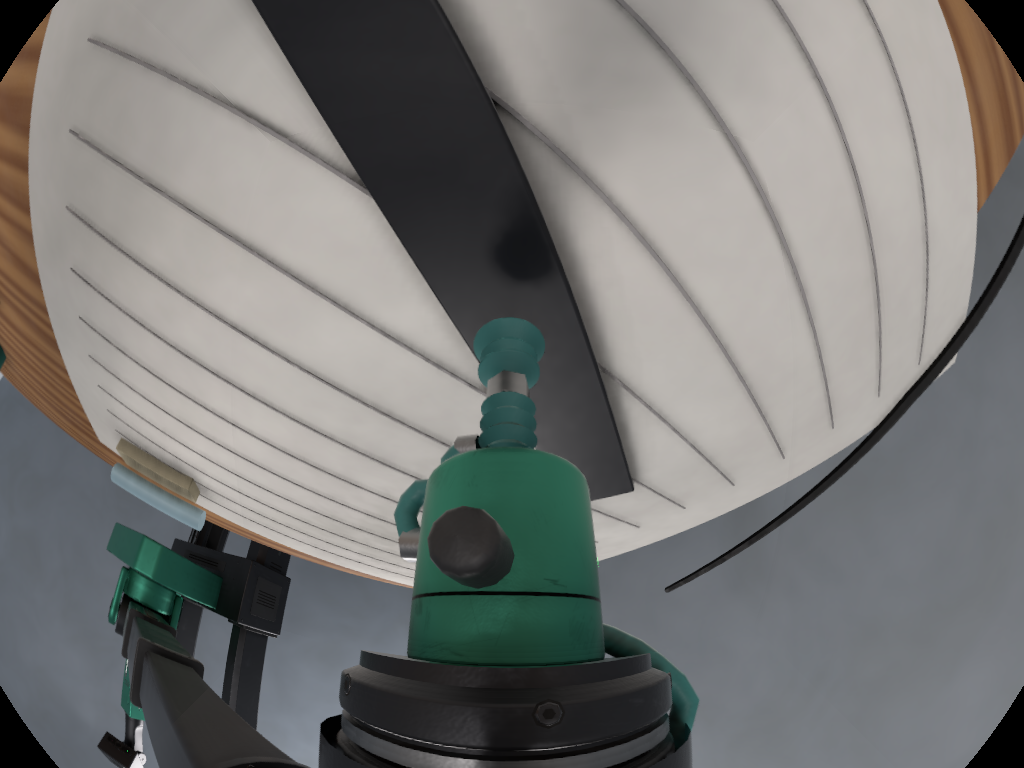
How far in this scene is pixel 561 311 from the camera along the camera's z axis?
139mm

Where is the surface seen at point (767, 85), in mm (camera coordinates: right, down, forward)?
(91, -107, 72)

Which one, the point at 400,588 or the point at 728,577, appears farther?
the point at 400,588

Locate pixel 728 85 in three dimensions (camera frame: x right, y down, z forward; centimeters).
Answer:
(7.5, -10.3, 7.6)

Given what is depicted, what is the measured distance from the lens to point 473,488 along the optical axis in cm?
6.6

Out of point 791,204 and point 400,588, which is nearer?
point 791,204

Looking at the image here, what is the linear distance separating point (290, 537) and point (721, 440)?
532mm

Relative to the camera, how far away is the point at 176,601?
1.548ft

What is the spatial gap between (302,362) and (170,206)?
11.3 cm

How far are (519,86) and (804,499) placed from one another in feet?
1.595

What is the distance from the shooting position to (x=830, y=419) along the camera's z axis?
0.697 feet

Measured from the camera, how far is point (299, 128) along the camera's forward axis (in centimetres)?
8.9

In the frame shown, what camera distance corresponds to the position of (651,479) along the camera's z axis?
0.857 ft

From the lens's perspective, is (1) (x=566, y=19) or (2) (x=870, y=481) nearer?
(1) (x=566, y=19)

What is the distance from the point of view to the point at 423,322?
0.155m

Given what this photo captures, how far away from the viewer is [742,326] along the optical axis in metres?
0.153

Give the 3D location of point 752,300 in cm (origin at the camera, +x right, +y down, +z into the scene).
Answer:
(11.5, -4.0, 14.1)

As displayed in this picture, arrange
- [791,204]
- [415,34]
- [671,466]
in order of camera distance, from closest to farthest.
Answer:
[415,34] < [791,204] < [671,466]

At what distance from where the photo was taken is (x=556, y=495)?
0.067m

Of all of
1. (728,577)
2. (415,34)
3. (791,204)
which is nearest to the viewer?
(415,34)

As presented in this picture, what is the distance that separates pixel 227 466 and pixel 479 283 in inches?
12.84

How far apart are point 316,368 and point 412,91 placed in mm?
146

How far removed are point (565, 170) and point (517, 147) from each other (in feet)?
0.060
